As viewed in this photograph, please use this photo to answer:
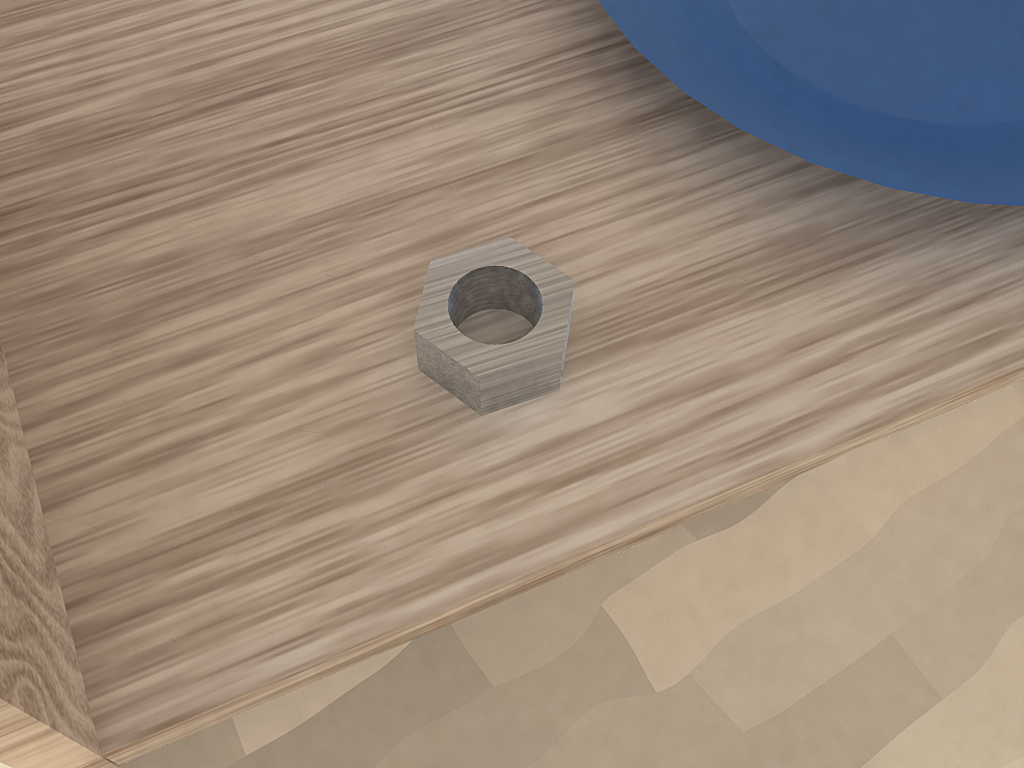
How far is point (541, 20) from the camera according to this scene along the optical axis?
0.970 ft

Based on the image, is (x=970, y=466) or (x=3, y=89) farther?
(x=3, y=89)

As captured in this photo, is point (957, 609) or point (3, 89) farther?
point (3, 89)

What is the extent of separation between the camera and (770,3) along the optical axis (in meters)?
0.294

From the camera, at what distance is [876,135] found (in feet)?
0.861

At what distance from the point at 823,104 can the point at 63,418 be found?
0.651ft

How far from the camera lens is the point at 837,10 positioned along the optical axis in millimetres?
293

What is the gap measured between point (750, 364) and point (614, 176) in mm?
62

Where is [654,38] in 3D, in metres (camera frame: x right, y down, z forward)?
(0.035, -0.085, 0.262)

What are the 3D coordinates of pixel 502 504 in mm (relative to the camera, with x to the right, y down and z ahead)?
(-2, 25, 223)

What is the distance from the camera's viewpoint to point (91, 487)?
0.736 feet

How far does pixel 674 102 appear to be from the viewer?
0.281 metres

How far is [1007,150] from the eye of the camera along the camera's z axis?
0.854 ft

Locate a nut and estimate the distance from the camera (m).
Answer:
[487, 288], 0.240 m

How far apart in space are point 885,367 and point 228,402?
148 millimetres

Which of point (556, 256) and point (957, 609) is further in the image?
point (556, 256)

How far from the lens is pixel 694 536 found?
0.231m

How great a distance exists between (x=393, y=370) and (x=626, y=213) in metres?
0.071
